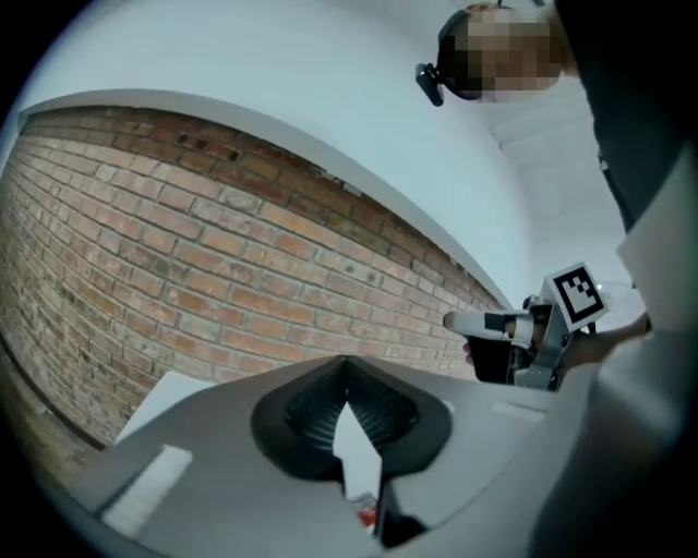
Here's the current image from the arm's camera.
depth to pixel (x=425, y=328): 67.3 centimetres
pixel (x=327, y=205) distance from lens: 45.8 centimetres
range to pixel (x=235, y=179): 34.5 centimetres
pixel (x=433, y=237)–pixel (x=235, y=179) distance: 66.3 centimetres
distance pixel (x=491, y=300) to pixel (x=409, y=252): 98.3 centimetres
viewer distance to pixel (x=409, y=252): 60.0 centimetres
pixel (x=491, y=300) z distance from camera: 100.5 centimetres
